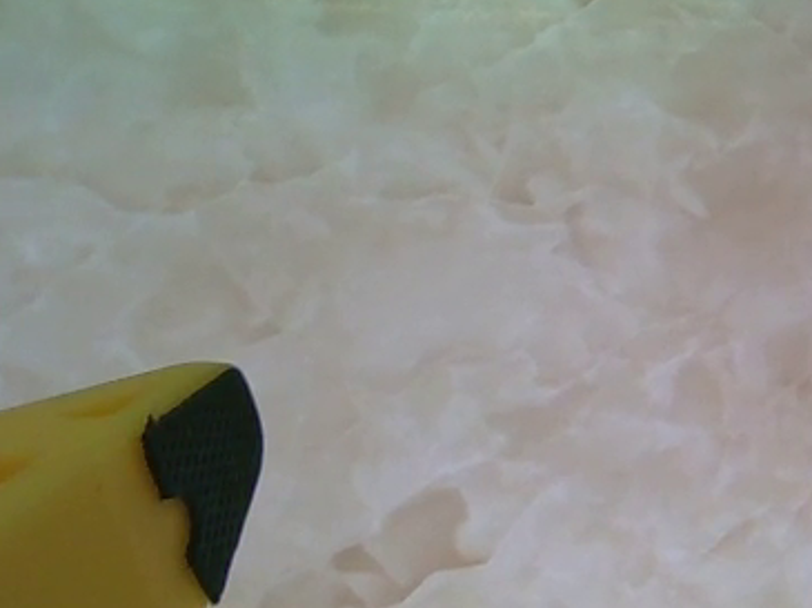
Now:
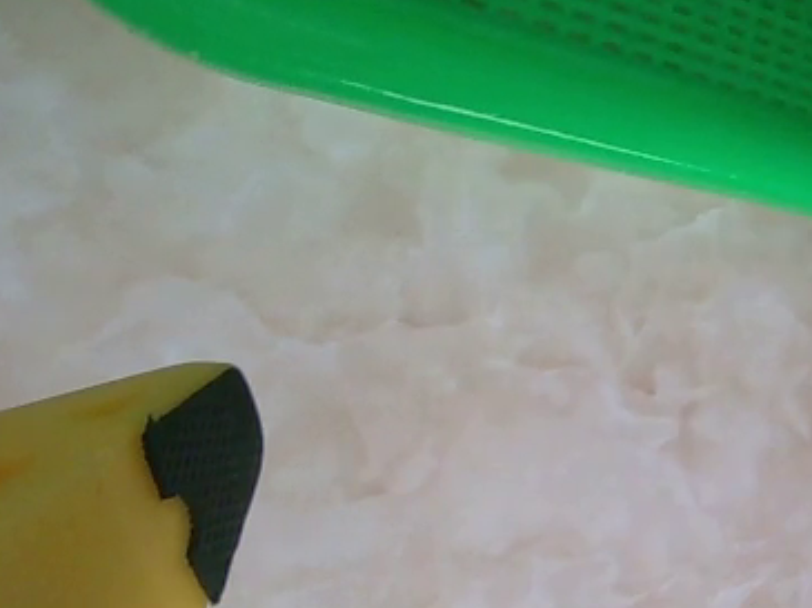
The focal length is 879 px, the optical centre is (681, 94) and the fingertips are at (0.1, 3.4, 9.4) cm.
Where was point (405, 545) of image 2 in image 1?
[312, 374]
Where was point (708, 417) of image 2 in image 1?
[595, 215]
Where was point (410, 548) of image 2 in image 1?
[318, 377]
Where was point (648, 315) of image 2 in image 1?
[508, 133]
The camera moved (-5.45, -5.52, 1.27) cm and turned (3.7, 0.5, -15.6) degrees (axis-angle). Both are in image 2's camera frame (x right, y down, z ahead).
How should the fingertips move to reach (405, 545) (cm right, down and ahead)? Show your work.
In image 1: (312, 374)
Lens distortion: small
Without the rotation = (312, 374) rotated by (-3.7, -0.5, 15.6) degrees = (225, 324)
Parallax in y = 324 - 545 = -221 px
Pixels from centre = 324 - 94 = 230 px
Depth = (focal length * move down - pixels from centre * move ahead) / parallax = (879 * (-5.52) - 230 * 1.27) / (-221) = (-4852.08 - 292.1) / (-221) = -5144.18 / (-221) = 23.3 cm
Right of the camera ≈ -7.4 cm
Down from the camera ≈ 12.1 cm
Offset = (right, down, depth) - fingertips = (-7.4, 12.1, 23.3) - (0.1, 3.4, 9.4) = (-7.5, 8.7, 13.9) cm
Between the fingers? no
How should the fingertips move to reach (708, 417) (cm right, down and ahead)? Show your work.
In image 1: (595, 215)
Lens distortion: small
Without the rotation = (595, 215) rotated by (-3.7, -0.5, 15.6) degrees = (549, 244)
Parallax in y = 244 - 417 = -173 px
Pixels from centre = 244 - 94 = 150 px
Depth = (focal length * move down - pixels from centre * move ahead) / parallax = (879 * (-5.52) - 150 * 1.27) / (-173) = (-4852.08 - 190.5) / (-173) = -5042.58 / (-173) = 29.1 cm
Right of the camera = (x - centre x) * depth / focal length = (708 - 681) * 29.1 / 879 = 0.9 cm
Down from the camera = (y - centre y) * depth / focal length = (417 - 94) * 29.1 / 879 = 10.7 cm
Offset = (right, down, depth) - fingertips = (0.9, 10.7, 29.1) - (0.1, 3.4, 9.4) = (0.8, 7.3, 19.7) cm
Between the fingers? no
